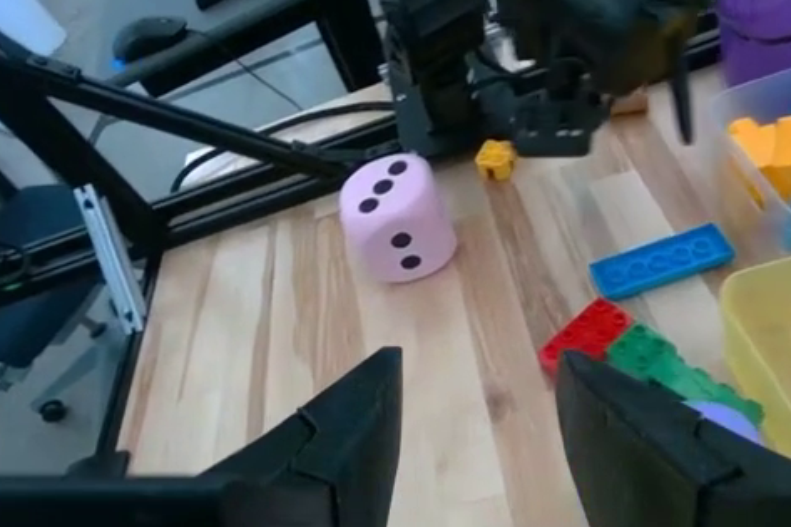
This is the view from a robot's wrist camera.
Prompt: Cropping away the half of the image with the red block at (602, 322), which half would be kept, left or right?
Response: left

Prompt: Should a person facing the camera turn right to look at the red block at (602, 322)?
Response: no

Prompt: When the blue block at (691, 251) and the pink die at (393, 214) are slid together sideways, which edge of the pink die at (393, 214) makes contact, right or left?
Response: right

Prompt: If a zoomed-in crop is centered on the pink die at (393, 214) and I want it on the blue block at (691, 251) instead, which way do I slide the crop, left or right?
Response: right

